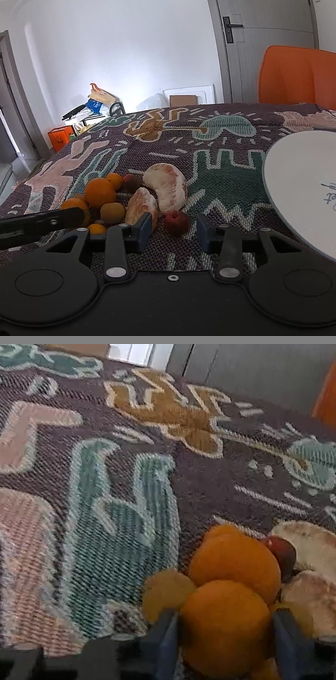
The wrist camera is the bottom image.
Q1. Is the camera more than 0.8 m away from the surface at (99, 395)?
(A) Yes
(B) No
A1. B

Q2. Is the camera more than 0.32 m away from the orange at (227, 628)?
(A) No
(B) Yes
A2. A

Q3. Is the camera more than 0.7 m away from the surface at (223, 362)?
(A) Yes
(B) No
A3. A

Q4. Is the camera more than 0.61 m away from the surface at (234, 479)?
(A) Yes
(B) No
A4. B

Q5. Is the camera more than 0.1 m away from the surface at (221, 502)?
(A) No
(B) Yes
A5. B

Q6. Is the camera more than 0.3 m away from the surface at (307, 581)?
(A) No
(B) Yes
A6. A

